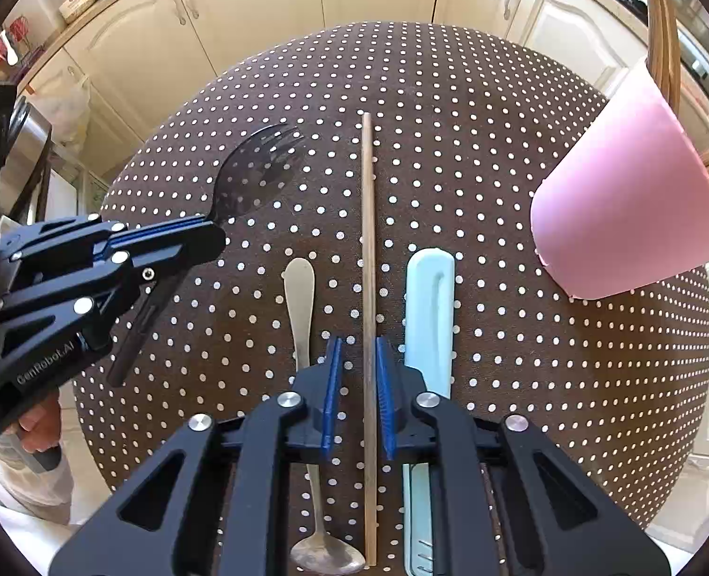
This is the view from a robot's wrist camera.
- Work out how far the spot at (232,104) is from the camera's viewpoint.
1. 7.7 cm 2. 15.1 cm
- 2
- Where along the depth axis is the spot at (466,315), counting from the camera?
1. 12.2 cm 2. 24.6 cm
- 1
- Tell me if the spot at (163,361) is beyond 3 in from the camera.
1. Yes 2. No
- 1
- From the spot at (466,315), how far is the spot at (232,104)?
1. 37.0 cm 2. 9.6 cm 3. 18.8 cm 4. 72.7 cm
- 3
